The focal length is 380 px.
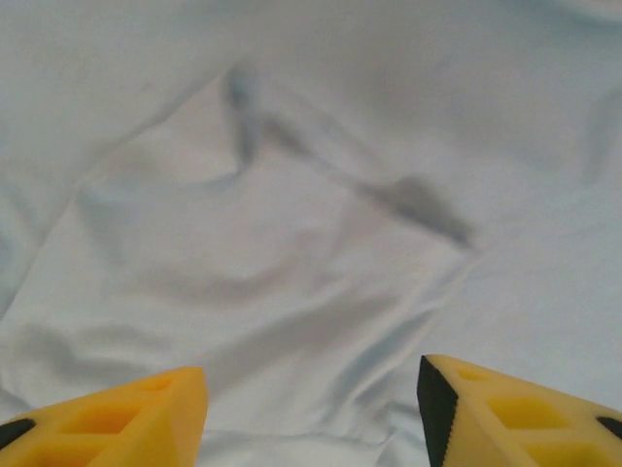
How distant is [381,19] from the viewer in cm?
15.3

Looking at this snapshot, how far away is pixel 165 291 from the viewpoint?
0.633 ft

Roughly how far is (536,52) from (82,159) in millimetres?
205

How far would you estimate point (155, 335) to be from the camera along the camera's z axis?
7.84 inches

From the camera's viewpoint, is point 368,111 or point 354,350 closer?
point 368,111

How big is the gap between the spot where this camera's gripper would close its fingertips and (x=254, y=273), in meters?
0.095

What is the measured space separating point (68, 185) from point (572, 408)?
213mm

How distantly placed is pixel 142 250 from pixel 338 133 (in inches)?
4.40

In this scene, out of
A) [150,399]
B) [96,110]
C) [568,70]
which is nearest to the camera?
[150,399]

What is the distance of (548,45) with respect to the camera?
0.479 feet

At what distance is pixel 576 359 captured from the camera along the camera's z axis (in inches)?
6.65

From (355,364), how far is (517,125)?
128mm

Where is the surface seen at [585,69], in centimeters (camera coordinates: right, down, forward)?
(10.8, -6.3, 14.6)

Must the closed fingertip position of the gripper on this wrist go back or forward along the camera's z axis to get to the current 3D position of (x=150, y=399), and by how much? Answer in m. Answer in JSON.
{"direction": "back", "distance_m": 0.021}

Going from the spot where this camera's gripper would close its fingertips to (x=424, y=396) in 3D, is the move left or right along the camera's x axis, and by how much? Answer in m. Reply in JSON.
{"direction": "right", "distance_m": 0.026}

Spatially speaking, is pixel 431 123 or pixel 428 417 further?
pixel 431 123

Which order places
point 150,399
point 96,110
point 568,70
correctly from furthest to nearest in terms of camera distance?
1. point 96,110
2. point 568,70
3. point 150,399

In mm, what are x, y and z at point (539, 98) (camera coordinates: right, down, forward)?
(93, -54, 150)

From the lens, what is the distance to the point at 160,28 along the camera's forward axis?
166 millimetres

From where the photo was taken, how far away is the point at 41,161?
0.619ft

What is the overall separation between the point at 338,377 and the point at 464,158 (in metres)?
0.117

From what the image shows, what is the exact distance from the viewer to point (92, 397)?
74 millimetres

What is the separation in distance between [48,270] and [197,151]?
108 millimetres

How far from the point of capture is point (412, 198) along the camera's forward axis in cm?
16.5

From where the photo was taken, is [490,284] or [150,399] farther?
[490,284]

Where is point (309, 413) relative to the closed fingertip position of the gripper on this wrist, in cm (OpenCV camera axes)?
(0.0, 5.7, 10.1)

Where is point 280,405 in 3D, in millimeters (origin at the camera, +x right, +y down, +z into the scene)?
(-13, 88, 197)
